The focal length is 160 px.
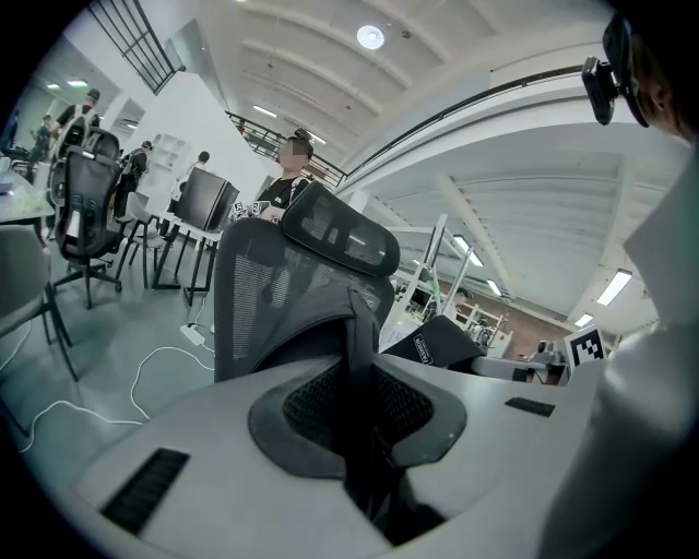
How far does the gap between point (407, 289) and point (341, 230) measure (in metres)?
0.952

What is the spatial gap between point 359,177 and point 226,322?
3.427m

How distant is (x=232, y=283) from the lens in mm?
279

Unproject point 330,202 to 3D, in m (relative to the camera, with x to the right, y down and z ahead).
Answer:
(-0.049, -0.180, 0.376)

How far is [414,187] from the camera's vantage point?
7.696 feet

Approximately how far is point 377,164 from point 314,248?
105.47 inches

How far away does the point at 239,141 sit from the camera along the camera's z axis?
7.585ft

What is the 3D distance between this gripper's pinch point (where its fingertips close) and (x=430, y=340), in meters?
0.159

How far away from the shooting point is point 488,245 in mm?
2629

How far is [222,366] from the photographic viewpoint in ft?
0.878

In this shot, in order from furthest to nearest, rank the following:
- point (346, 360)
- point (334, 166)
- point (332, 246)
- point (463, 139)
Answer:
point (334, 166) → point (463, 139) → point (332, 246) → point (346, 360)

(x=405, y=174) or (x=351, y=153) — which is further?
(x=351, y=153)

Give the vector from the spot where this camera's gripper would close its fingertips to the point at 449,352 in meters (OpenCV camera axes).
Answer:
(0.129, 0.051, 0.089)

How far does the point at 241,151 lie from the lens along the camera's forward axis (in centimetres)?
239.6

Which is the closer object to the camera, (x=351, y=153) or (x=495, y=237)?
(x=495, y=237)

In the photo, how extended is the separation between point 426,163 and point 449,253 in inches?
41.22

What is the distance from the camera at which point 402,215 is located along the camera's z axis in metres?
3.736

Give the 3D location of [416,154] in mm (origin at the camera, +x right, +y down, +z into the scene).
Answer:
(774, -1447, 1602)

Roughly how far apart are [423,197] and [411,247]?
1.248 meters

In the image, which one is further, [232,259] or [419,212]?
[419,212]

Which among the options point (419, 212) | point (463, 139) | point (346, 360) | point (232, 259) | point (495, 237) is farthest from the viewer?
point (419, 212)

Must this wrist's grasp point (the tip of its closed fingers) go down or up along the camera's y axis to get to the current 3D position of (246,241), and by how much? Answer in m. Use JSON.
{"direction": "up", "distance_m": 0.123}

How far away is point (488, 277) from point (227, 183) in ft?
18.722

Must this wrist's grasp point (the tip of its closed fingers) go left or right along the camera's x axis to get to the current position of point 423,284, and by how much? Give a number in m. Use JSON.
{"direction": "right", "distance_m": 0.560}

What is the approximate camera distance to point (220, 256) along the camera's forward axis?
26.0cm

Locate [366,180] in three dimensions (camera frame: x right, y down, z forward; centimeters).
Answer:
(27.9, -172.9, 269.5)

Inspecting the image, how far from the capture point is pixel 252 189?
9.026 feet
